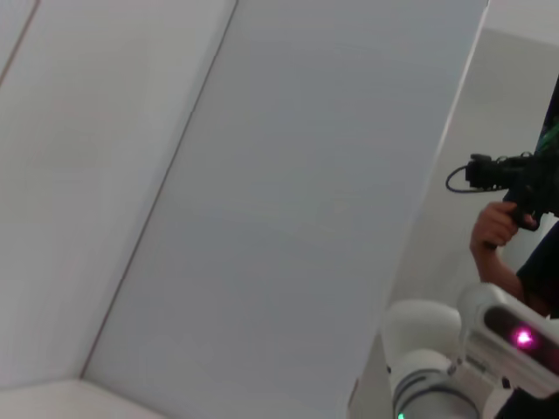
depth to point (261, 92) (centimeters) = 85.4
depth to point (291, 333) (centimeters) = 78.3
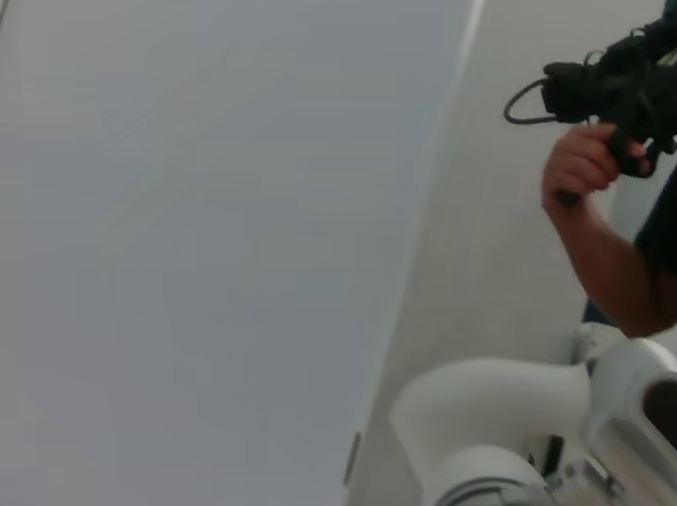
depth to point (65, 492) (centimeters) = 75.9
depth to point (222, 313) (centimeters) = 76.7
